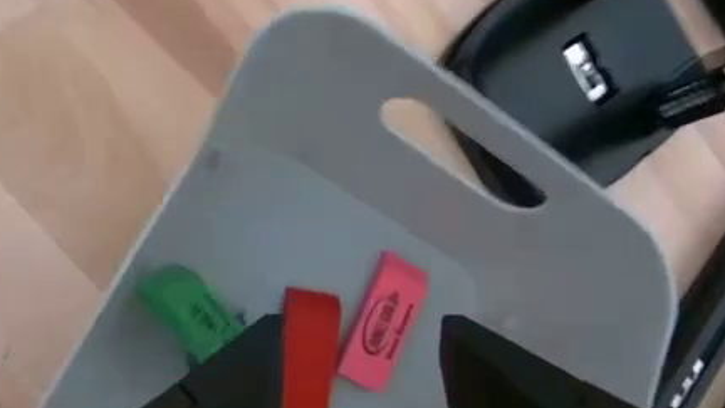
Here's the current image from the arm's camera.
1. Between the claim that the green eraser at <185, 309> is further left than the red eraser at <309, 360> and the claim that the red eraser at <309, 360> is further left than the green eraser at <185, 309>, which is mistaken, the first claim or the second claim?
the second claim
2. From the camera's view, which way should the green eraser at <185, 309> be slid if it is meant to get closer to the red eraser at <309, 360> sideways: left or right?
right
